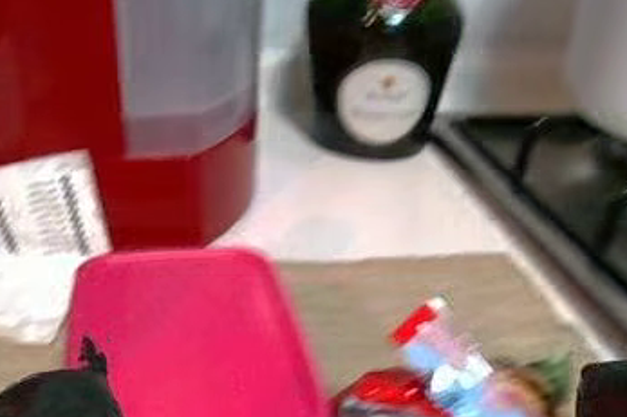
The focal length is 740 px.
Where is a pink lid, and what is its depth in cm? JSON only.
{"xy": [217, 387], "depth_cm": 20.3}
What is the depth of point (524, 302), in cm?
35.6
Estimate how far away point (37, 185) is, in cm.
32.1
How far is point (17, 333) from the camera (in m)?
0.30
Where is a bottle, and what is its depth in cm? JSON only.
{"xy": [382, 17], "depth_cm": 42.8}
